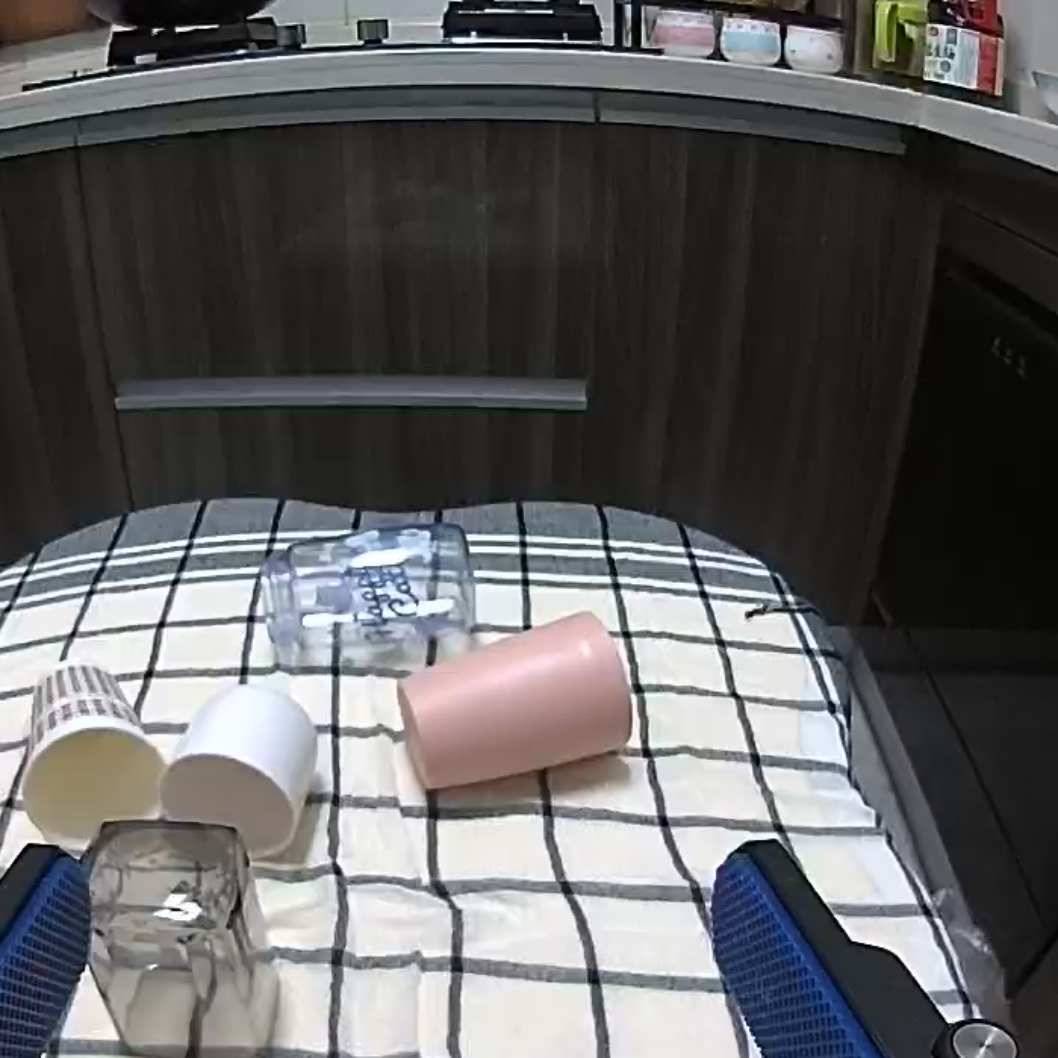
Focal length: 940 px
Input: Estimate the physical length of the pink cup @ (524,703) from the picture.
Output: 4.4 in.
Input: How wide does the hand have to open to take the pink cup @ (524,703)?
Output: 2.6 in.
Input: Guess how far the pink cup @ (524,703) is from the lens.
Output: 17.5 in.
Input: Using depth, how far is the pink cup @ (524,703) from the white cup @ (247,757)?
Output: 5.3 in.
